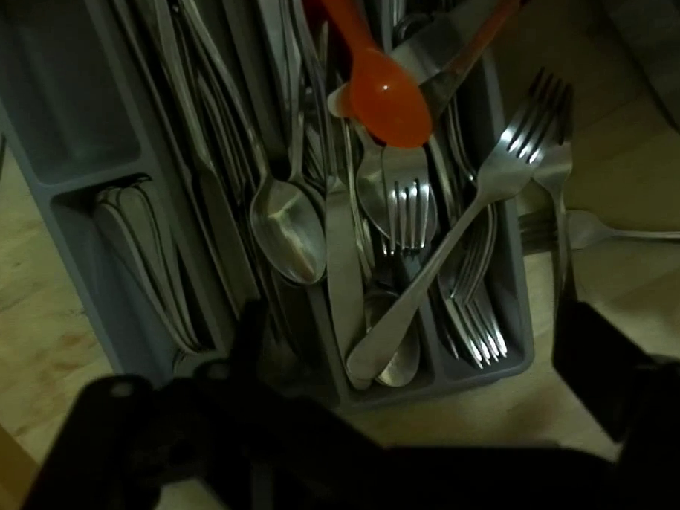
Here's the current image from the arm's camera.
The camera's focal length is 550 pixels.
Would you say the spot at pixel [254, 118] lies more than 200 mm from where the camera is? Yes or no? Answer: Yes
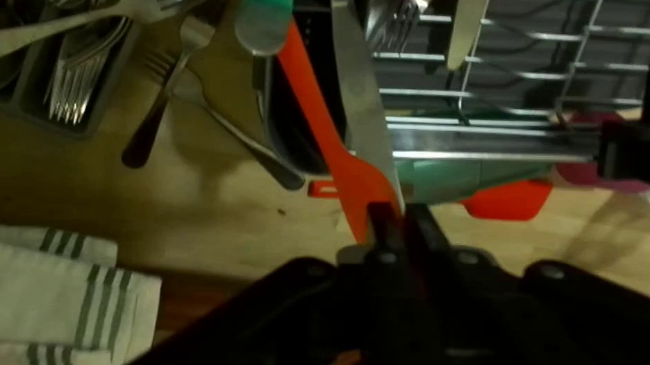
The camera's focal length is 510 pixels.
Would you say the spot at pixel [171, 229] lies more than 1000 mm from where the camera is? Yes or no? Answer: No
